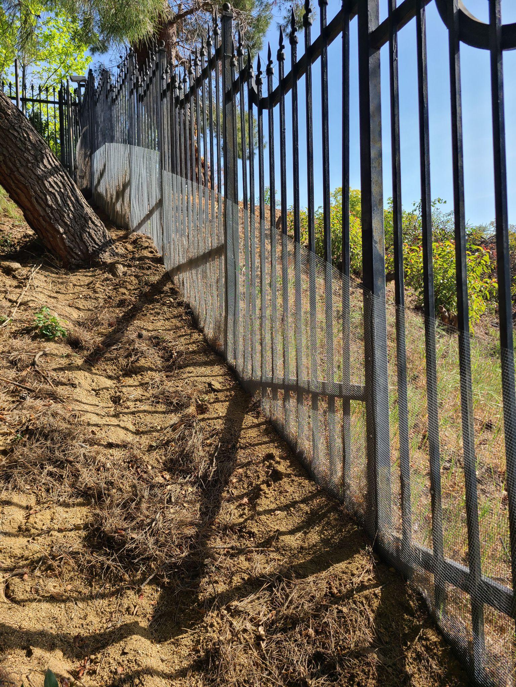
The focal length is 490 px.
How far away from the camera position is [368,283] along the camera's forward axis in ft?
7.16

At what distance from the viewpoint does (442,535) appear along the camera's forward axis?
190 cm

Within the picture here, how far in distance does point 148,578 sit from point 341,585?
89cm

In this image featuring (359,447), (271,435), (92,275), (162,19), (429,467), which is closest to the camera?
(429,467)

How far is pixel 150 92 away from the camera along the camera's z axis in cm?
518

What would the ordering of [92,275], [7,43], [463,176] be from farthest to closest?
[7,43] > [92,275] > [463,176]

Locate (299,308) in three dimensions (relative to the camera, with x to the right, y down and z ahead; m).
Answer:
(0.23, -0.20, 2.71)

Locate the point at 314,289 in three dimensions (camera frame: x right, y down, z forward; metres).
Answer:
(0.30, -0.28, 2.54)

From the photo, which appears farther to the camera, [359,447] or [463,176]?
[359,447]

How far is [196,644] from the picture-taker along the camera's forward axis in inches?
80.2

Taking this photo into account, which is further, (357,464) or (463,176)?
(357,464)

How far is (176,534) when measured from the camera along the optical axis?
96.7 inches

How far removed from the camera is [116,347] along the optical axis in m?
3.94

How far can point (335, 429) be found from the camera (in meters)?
2.49

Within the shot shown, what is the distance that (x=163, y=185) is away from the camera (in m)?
4.99

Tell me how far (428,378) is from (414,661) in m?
1.09

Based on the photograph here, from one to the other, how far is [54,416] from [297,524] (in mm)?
1633

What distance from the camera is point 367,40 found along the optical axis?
209 cm

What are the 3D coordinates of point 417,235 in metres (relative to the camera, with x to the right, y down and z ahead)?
(2.24, -1.52, 6.86)

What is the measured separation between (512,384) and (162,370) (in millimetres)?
2685

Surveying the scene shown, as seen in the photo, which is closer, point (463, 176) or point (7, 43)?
point (463, 176)

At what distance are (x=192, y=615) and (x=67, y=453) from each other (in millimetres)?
1197

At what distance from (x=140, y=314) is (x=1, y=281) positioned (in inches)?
52.1
